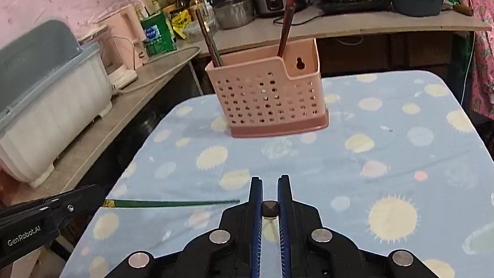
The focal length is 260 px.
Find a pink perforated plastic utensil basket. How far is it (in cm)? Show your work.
Pixel: (268, 95)
Opposite edges: (219, 101), (321, 82)
Size in pixels = sqrt((321 - 219)^2 + (101 - 82)^2) = 104 px
True size: about 18.3 cm
Depth = focal length * true size / size in pixels = 260 * 18.3 / 104 = 45.8 cm
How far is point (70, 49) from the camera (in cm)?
60.6
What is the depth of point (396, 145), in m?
0.373
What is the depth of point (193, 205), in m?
0.380
